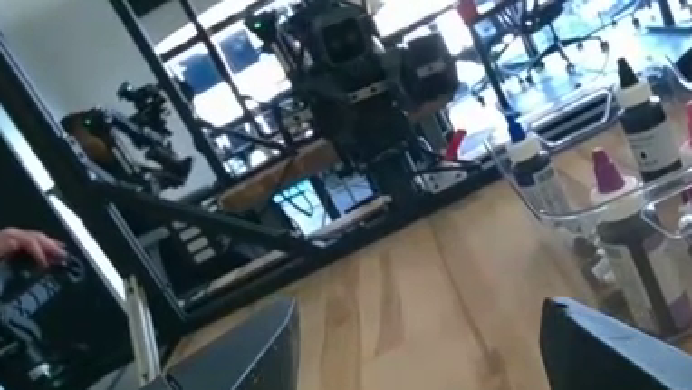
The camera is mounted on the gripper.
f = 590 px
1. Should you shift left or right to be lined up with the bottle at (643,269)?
right
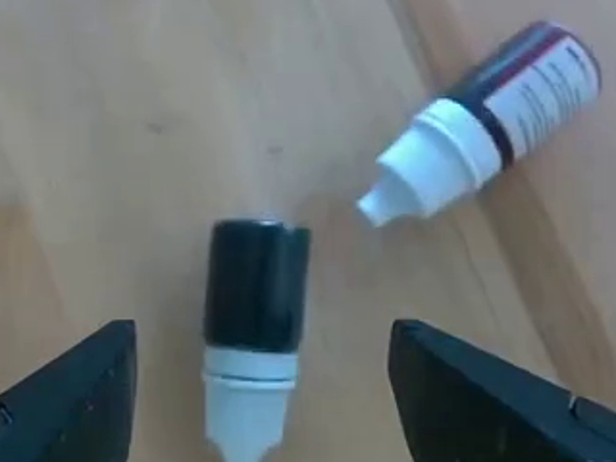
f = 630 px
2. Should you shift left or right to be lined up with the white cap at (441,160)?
right
